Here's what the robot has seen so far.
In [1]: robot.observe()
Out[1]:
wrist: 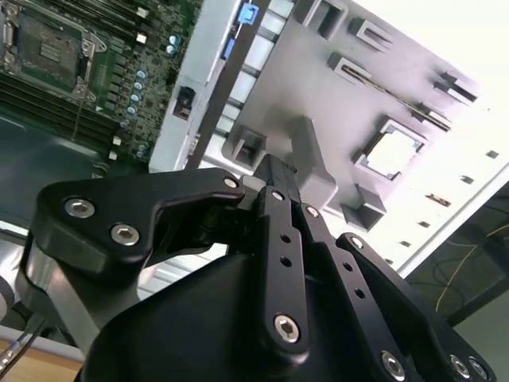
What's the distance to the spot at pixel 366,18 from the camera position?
Around 11.7 in
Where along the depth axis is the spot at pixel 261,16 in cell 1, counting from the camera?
Around 11.8 in
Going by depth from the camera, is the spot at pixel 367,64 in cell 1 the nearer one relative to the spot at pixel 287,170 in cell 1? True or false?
False
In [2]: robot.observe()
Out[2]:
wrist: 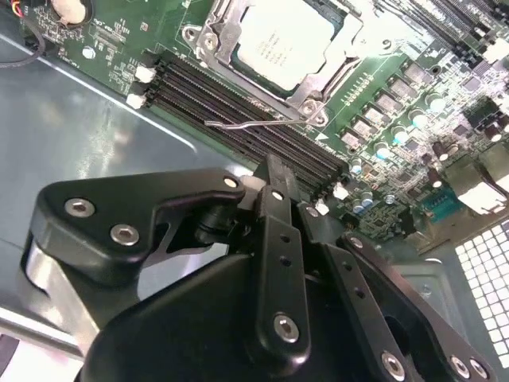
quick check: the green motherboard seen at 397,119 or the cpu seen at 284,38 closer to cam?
The cpu
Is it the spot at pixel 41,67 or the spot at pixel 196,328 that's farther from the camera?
The spot at pixel 41,67
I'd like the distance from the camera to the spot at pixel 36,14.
Around 7.5 in
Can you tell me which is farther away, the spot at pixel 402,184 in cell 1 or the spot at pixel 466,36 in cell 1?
The spot at pixel 402,184 in cell 1
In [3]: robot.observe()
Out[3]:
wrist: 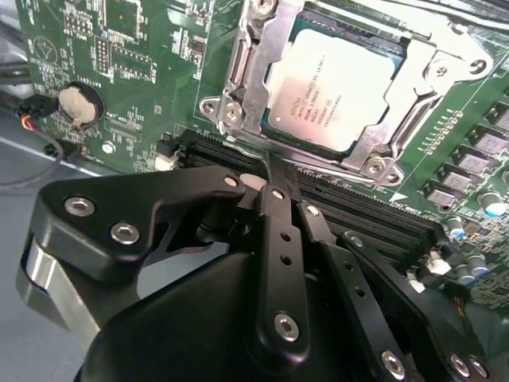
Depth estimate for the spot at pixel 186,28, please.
Around 5.2 in
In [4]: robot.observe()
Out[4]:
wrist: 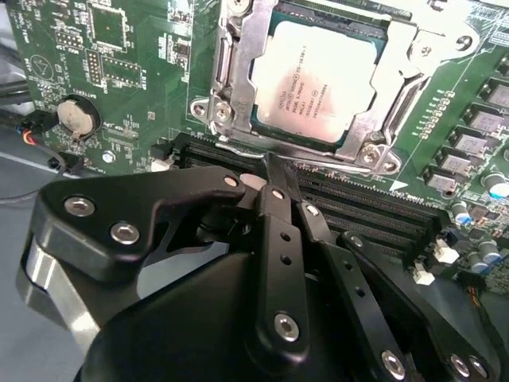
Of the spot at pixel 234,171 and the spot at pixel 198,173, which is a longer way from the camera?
The spot at pixel 234,171
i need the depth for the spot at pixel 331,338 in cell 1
Around 3.0 in
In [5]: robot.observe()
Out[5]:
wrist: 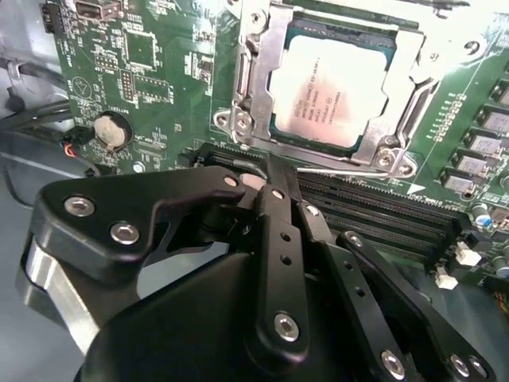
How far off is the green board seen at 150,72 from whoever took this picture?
Around 6.3 in
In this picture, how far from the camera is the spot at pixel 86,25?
Around 6.1 in
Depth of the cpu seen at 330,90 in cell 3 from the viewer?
Around 5.0 in
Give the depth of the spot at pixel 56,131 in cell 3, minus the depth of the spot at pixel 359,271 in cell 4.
3.4 in
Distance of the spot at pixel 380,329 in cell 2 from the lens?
Around 3.0 in
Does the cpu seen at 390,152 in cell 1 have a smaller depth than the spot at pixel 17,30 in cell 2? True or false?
False
